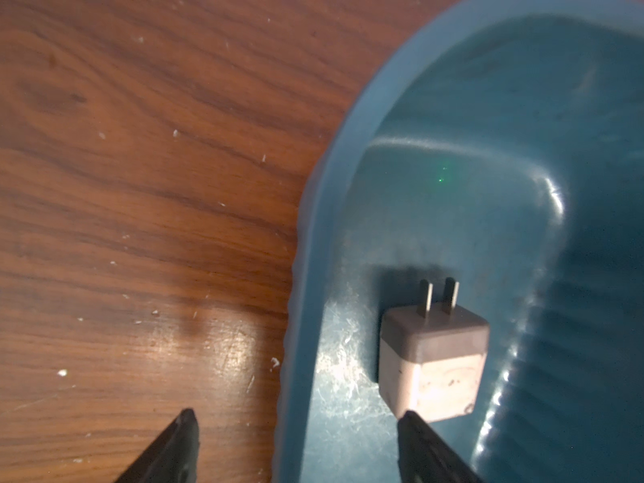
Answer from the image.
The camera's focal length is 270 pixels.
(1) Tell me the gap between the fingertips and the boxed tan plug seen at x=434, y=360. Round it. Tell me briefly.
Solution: 6 cm from the fingertips.
